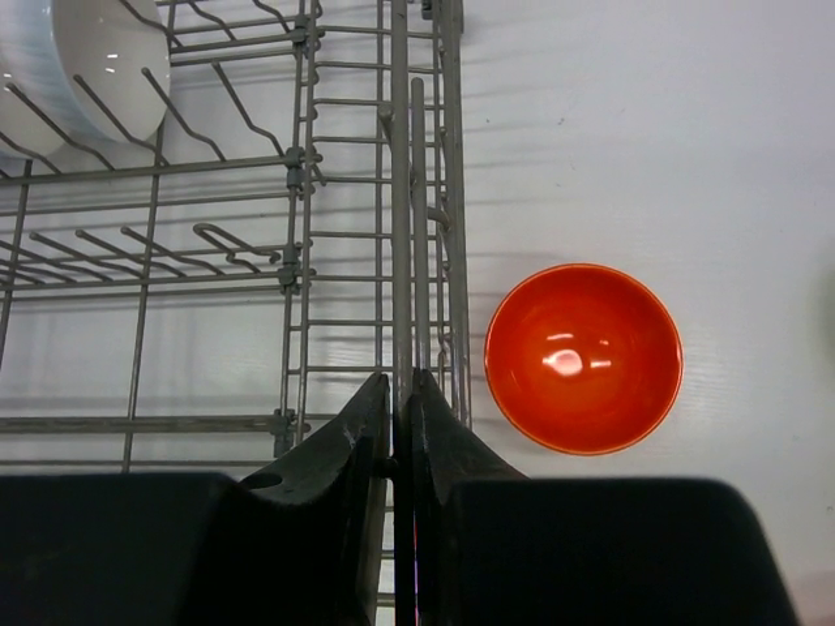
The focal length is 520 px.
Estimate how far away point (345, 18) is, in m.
0.39
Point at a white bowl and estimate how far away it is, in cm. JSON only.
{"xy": [54, 39], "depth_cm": 27.2}
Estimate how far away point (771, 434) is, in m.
0.32
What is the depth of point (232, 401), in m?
0.35
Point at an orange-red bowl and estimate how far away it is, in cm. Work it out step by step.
Position in the image: (583, 364)
Endpoints: (485, 359), (683, 359)
Span in pixels = 683 - 485 = 198 px
Actual span ≈ 11.1 cm
Distance = focal length · actual span / span in pixels = 520 · 11.1 / 198 = 29.2 cm
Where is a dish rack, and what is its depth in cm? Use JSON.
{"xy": [291, 196], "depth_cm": 36.3}
